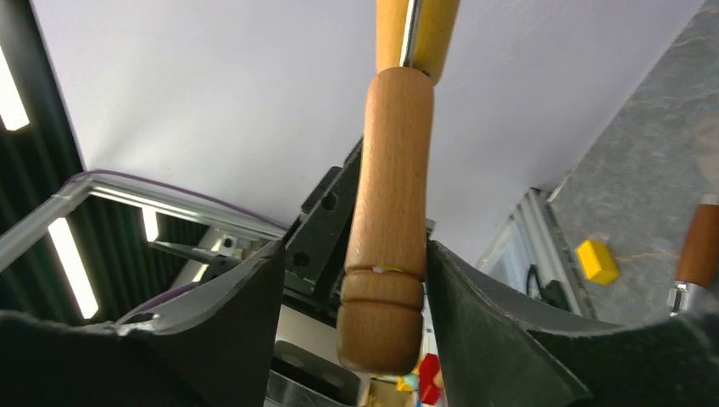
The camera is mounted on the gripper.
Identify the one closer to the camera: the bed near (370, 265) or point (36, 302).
I don't see a bed.
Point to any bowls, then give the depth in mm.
The camera can't see the bowls from here.
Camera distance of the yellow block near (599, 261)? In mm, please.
roughly 452 mm
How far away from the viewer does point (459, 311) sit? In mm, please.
roughly 94 mm
